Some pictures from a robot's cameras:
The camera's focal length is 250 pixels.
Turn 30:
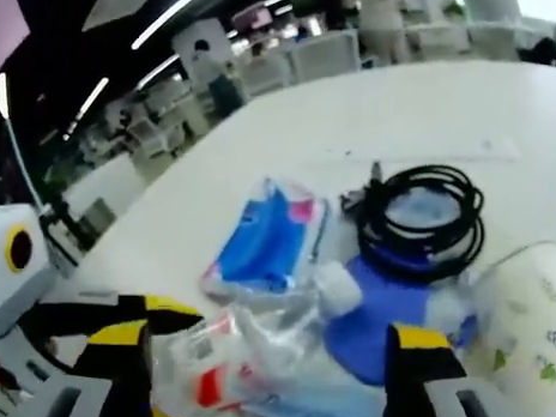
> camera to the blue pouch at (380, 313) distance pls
about 5.6 inches
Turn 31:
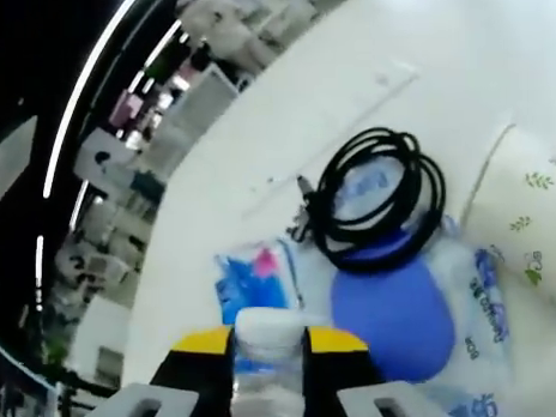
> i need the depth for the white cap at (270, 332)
about 4.0 inches
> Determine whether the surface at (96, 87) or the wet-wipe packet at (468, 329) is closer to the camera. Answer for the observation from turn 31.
the wet-wipe packet at (468, 329)
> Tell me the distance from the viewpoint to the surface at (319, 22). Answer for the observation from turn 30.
about 93.1 inches
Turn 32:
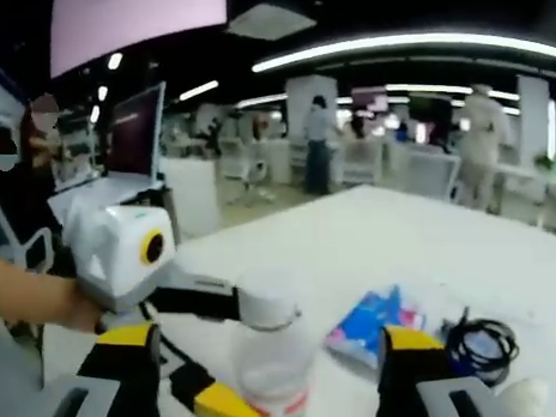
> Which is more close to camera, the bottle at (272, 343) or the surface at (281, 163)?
the bottle at (272, 343)
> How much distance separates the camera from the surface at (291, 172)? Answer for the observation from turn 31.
about 12.2 inches
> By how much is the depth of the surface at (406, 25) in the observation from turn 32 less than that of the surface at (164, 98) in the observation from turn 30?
69.3 inches
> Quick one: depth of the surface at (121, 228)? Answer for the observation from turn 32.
about 5.2 inches
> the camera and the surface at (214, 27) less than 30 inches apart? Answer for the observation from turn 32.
yes
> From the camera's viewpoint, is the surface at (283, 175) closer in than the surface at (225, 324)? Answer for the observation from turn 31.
no
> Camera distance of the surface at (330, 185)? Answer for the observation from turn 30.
about 11.6 inches
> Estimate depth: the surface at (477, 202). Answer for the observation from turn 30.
about 7.2 inches
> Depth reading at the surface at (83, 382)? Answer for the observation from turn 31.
about 16.3 inches
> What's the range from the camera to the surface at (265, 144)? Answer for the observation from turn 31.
about 16.3 inches
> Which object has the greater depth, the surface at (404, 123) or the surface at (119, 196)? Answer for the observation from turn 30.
the surface at (119, 196)
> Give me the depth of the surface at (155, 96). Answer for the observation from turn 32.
about 19.8 inches
